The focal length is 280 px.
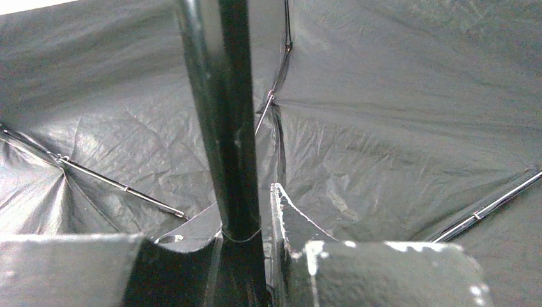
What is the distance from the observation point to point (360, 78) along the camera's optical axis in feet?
1.174

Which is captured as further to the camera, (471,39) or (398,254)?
(471,39)

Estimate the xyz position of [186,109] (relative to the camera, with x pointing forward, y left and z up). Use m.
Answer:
(0.390, 0.117, 0.068)

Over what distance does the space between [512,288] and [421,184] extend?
13.4 cm

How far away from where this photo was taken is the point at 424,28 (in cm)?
35.3

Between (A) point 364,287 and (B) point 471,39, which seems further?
(B) point 471,39

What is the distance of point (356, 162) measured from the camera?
1.133ft

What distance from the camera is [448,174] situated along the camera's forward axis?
1.061 ft

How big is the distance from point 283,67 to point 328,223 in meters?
0.215

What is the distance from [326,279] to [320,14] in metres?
0.424

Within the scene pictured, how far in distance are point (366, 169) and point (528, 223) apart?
0.588ft

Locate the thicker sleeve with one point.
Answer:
(220, 128)

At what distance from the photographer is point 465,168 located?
0.320m

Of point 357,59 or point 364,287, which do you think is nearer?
point 364,287

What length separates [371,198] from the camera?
0.337m

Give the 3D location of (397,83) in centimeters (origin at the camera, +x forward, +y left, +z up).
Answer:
(34.9, -16.3, 9.3)

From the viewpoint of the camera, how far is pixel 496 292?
0.929 ft

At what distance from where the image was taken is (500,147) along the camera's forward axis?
1.037 feet
